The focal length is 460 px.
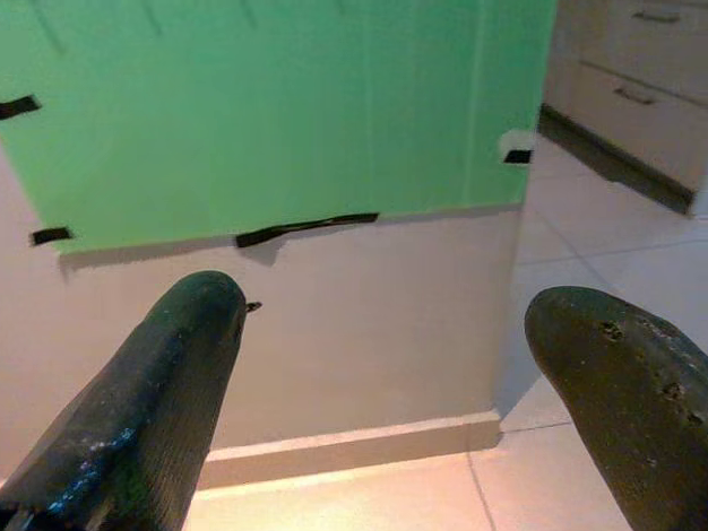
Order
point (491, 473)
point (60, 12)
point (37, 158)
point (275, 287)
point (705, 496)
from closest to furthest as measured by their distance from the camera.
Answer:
point (705, 496)
point (60, 12)
point (37, 158)
point (275, 287)
point (491, 473)

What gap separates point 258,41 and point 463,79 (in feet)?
0.747

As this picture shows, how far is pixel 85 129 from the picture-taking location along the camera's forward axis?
51.0 centimetres

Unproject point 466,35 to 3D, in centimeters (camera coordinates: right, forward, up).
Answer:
(12.1, 48.5, 24.7)

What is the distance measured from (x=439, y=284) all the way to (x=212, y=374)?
62.3 centimetres

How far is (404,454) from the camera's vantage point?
89.0 cm

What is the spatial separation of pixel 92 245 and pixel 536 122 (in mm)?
584

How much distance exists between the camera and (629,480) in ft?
0.244

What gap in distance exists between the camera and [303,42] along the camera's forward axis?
47.8 centimetres

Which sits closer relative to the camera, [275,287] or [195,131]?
[195,131]

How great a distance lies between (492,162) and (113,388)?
22.43 inches

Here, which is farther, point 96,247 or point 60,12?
point 96,247

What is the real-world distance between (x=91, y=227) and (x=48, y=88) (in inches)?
6.74

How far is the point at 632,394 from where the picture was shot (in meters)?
0.072

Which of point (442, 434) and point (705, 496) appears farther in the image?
point (442, 434)

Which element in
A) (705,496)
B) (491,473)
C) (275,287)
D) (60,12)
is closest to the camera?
(705,496)

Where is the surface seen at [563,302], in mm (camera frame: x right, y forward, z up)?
(42, 90, -7)

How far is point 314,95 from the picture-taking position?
1.670 ft

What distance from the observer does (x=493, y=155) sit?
22.32 inches

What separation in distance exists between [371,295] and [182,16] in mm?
426

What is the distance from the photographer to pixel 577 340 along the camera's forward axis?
0.279 ft

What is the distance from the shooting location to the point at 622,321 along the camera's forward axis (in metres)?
0.077

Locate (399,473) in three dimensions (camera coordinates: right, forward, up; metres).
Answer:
(0.088, 0.874, -0.402)
